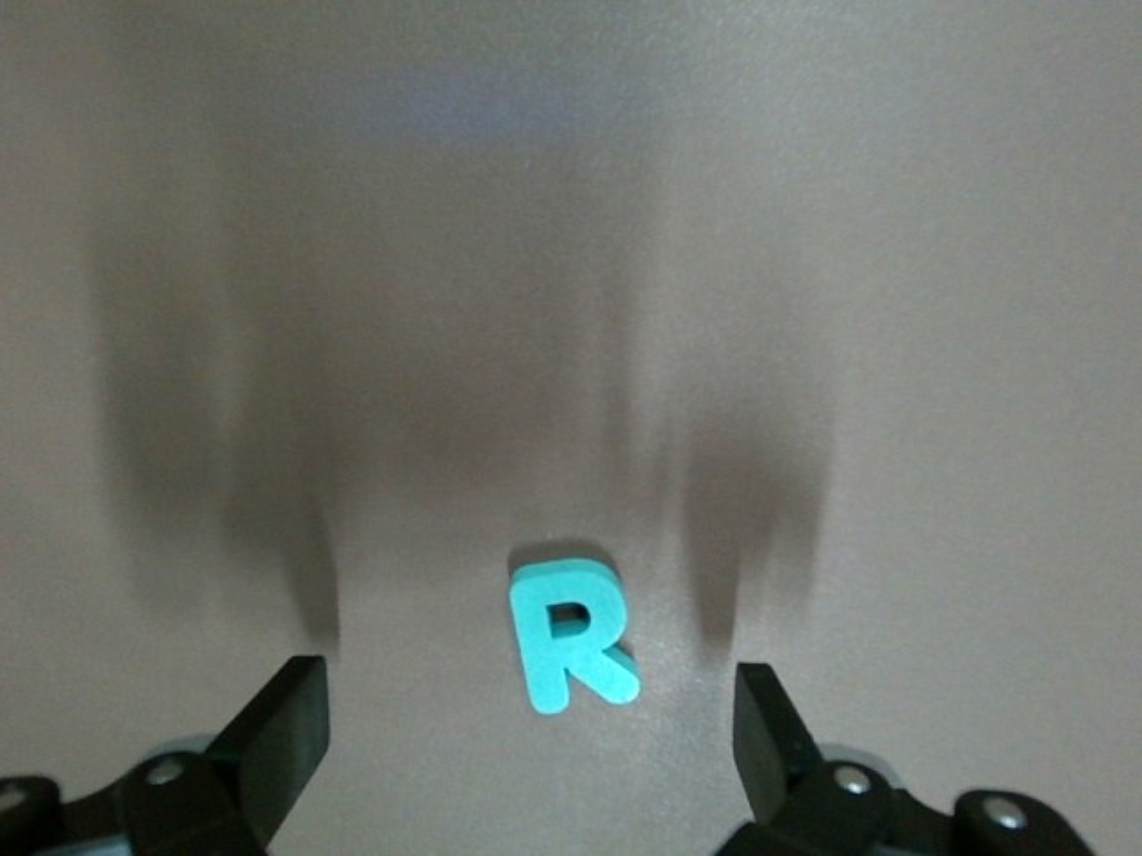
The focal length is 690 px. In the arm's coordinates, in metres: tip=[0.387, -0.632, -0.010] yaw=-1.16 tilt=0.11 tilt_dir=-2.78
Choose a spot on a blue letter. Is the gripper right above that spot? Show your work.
Blue letter: pixel (577, 646)
Spot straight below the gripper: (533, 696)
Error right in the image ≈ 0.011 m
Error up in the image ≈ 0.017 m
Image right, in the arm's axes = (cos(yaw), sin(yaw)) = (cos(-1.16), sin(-1.16)) = (0.399, -0.917)
Image up, in the arm's axes = (-sin(yaw), cos(yaw)) = (0.917, 0.399)
Move = error right × image right + error up × image up = 0.011 × (0.399, -0.917) + 0.017 × (0.917, 0.399) = (0.020, -0.003) m
New position = tip + move = (0.387, -0.632) + (0.020, -0.003) = (0.407, -0.635) m
Length of the move = √(0.020² + (-0.003)²) = 0.02022 m
Lined up (within 0.02 m)? 0.02022 ≥ 0.02, so no
